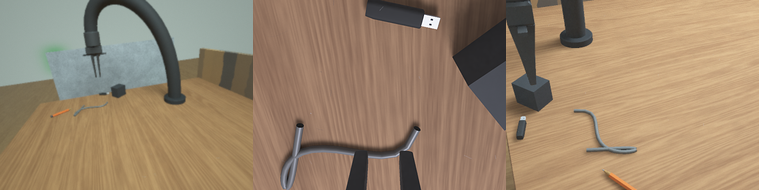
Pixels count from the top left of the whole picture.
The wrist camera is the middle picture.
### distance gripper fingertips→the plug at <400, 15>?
10.7 centimetres.

